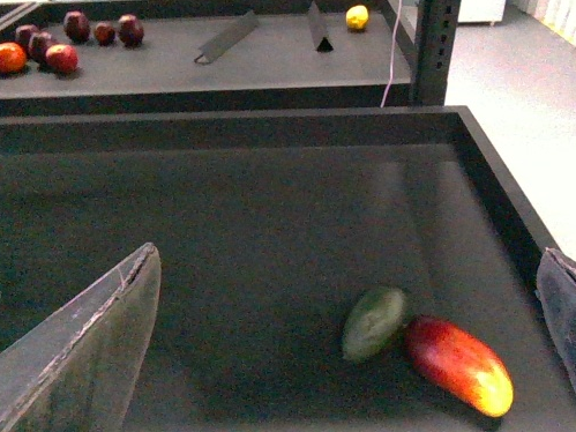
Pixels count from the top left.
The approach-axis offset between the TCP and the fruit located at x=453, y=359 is 22 centimetres.
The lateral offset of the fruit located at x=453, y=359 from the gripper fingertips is 14 centimetres to the right.
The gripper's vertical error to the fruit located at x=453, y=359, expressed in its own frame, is 34 centimetres down.
